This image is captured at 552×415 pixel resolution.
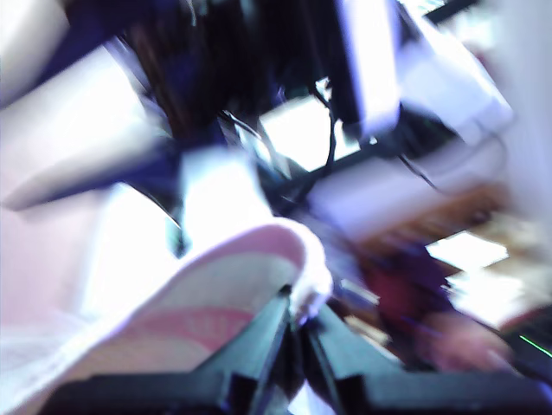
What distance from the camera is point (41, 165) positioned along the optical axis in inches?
15.20

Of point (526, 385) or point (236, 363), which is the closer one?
point (526, 385)

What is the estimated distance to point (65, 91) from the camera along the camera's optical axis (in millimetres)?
475

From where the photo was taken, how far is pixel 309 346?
100 mm

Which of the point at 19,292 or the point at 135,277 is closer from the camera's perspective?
the point at 19,292

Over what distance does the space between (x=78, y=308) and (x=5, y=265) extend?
75mm

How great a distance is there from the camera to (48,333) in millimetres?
316

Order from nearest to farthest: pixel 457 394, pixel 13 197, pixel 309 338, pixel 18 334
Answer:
pixel 457 394 → pixel 309 338 → pixel 18 334 → pixel 13 197

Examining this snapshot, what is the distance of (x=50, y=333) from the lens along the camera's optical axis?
0.32m

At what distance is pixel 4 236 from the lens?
315 mm

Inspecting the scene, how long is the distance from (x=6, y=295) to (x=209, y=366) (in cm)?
28.4

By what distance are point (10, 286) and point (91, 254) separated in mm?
101

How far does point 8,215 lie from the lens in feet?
1.07

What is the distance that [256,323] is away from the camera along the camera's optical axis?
10.2 cm

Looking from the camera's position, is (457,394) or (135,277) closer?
(457,394)

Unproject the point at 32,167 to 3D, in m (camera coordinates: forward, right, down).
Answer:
(0.374, -0.229, -0.037)

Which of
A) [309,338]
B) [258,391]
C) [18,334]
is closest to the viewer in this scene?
[258,391]

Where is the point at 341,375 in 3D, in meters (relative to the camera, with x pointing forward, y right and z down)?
(0.077, 0.013, 0.033)

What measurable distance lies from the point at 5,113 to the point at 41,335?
0.683 feet

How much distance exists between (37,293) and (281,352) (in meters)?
0.30

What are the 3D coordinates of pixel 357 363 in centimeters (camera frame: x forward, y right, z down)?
(8.2, 1.7, 3.3)

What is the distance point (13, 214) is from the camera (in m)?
0.33

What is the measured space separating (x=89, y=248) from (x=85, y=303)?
6.1 cm
